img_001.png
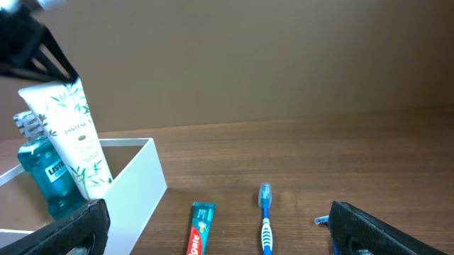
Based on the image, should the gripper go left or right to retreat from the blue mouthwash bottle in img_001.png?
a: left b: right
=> b
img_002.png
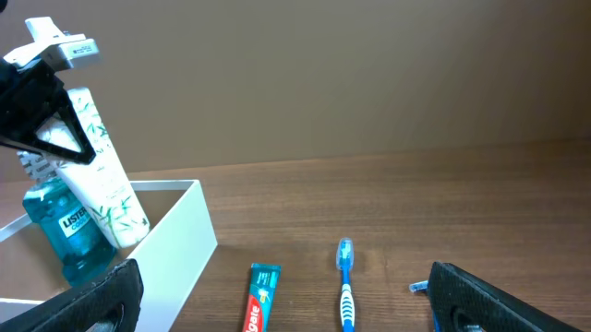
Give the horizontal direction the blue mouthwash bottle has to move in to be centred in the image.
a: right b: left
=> a
